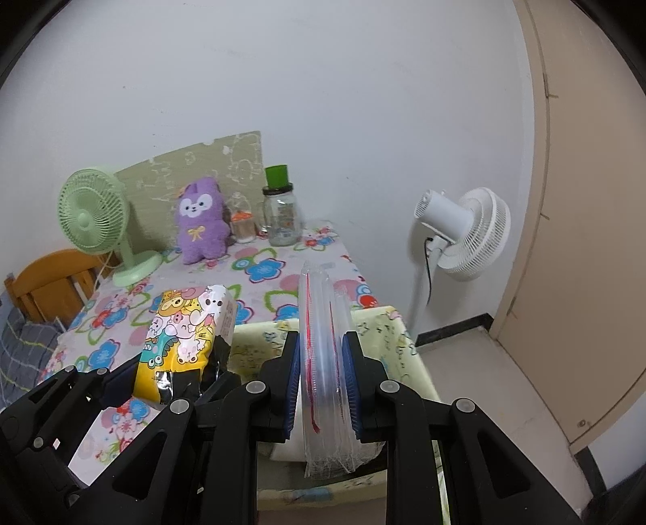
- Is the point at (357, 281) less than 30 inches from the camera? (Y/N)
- Y
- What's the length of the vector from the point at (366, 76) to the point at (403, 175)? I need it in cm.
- Around 32.6 centimetres
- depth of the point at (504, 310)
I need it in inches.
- Around 40.6 inches
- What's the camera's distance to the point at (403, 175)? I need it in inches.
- Around 27.2 inches
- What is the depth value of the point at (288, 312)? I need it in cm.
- Around 38.4 centimetres
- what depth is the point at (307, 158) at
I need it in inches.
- Around 24.5 inches
